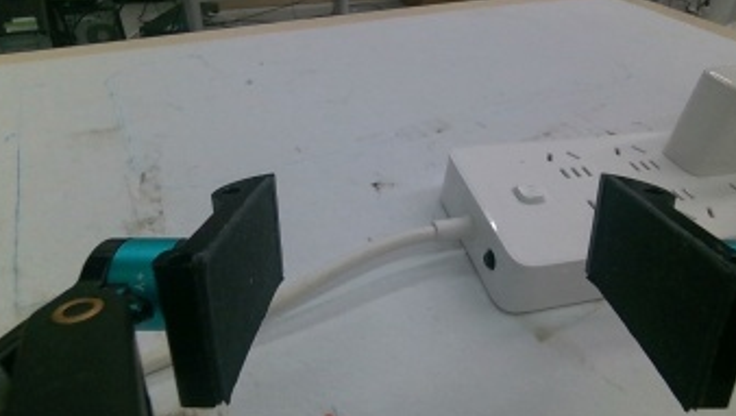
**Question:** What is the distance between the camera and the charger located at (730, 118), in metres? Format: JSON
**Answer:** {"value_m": 0.214}

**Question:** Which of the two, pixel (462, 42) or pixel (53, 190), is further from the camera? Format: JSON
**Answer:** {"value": "pixel (462, 42)"}

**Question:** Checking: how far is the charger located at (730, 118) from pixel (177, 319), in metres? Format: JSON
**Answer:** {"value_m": 0.253}

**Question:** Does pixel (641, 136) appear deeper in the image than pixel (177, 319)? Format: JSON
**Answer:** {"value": true}

